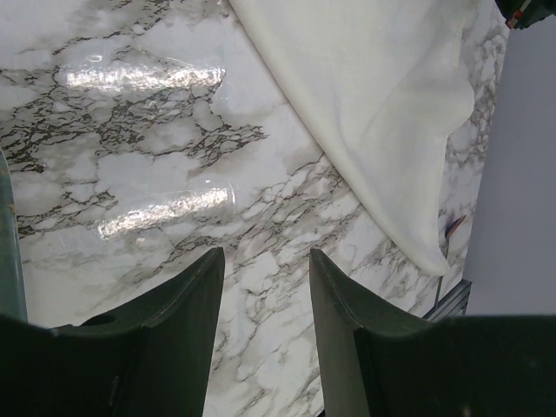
is pixel (301, 374) closer than 200 mm to the camera
=> No
How far from pixel (192, 45) is pixel (8, 220)?
=> 141 mm
I'd like to know the distance between pixel (301, 374) and pixel (97, 283).
=> 277 mm
What depth does the camera see pixel (192, 45) at?
=> 212 mm
Depth order question: does pixel (515, 246) come after pixel (8, 220) going away from the camera?
=> Yes
